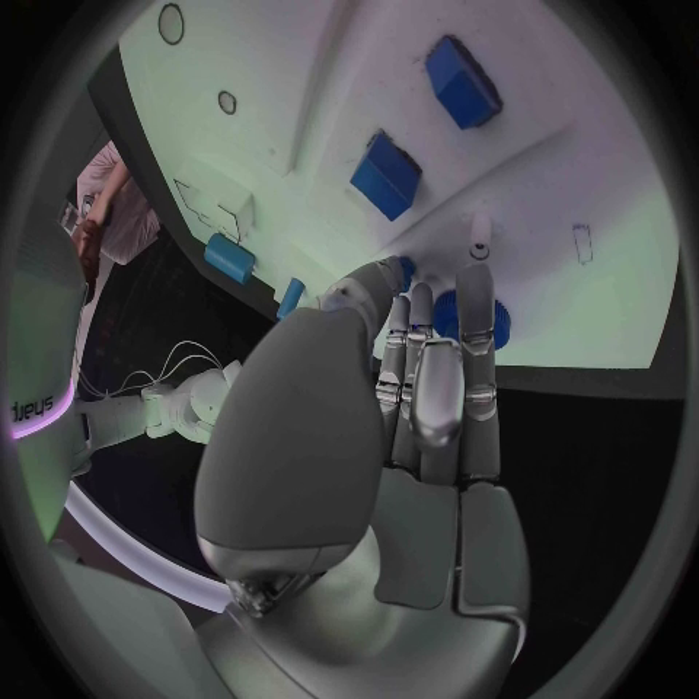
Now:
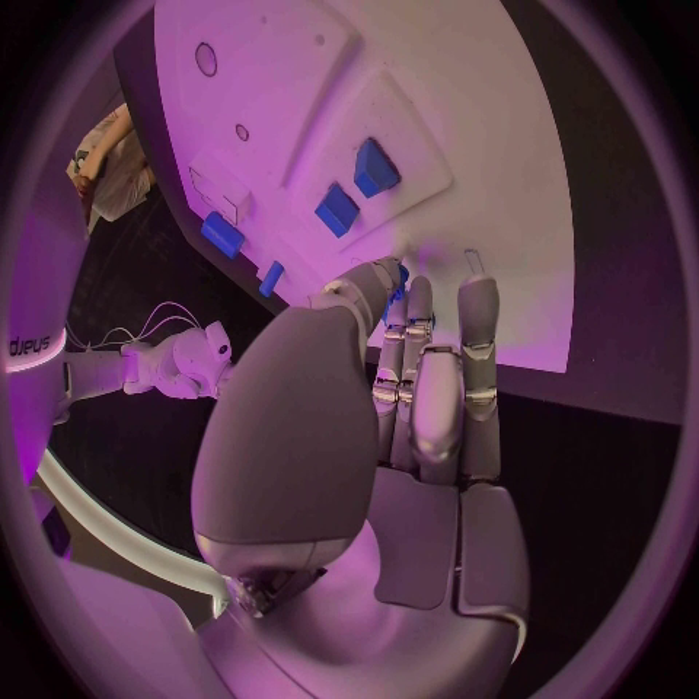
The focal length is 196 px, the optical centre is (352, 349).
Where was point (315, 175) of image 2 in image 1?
[343, 130]
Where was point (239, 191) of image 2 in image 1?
[237, 194]
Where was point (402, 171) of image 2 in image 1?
[504, 92]
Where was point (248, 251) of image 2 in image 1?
[260, 271]
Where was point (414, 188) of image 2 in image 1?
[522, 124]
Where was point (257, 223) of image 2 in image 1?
[265, 235]
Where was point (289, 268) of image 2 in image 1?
[310, 285]
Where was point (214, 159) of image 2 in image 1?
[202, 163]
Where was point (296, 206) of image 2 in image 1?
[315, 191]
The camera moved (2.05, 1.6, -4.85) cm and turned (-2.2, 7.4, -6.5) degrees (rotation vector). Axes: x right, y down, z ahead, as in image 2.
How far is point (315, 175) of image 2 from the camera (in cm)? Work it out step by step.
In image 1: (343, 130)
Lens distortion: too large to triangulate
Estimated depth ≈ 10.4 cm
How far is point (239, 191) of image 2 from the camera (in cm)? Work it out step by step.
In image 1: (237, 194)
Lens distortion: too large to triangulate
Estimated depth ≈ 14.7 cm
